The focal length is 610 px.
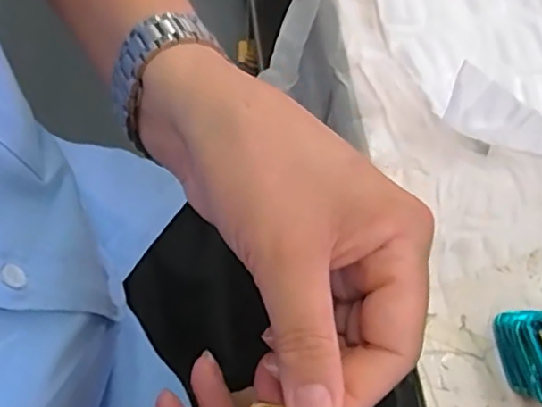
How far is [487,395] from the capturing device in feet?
1.01

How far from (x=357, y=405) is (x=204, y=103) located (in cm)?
12.8

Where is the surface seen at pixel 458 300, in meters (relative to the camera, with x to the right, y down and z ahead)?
(0.103, 0.054, 0.334)

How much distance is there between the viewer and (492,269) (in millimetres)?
345

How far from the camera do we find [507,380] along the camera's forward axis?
31.2 cm

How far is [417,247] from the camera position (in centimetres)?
23.0

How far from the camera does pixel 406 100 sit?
397 millimetres

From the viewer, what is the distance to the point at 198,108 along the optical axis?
0.24m

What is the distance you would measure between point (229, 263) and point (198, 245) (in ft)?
0.09

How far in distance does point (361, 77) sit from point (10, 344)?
277 millimetres

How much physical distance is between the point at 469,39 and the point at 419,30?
34mm

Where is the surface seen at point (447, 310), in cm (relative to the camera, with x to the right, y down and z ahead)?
(9.7, 5.9, 33.1)

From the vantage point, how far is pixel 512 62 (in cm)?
41.4

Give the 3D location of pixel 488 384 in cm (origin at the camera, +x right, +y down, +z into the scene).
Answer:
(11.3, 9.5, 31.3)

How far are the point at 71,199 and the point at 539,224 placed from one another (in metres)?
0.25

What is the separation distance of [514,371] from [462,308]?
4.2 cm

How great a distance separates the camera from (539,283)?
0.35 m

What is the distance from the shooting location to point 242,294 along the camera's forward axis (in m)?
0.40
